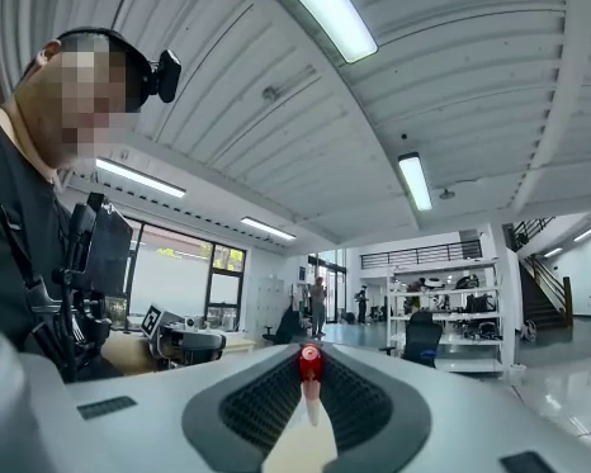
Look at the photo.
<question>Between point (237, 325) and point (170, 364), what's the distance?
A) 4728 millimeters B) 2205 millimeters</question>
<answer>A</answer>
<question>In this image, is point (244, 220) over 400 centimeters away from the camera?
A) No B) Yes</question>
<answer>A</answer>
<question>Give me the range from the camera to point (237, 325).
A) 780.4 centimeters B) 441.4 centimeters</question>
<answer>B</answer>
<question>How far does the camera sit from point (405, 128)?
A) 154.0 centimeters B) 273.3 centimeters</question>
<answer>A</answer>
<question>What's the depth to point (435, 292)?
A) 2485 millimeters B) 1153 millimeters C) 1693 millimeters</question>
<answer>A</answer>
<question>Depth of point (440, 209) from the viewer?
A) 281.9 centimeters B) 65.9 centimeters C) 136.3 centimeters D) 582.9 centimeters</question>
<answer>A</answer>
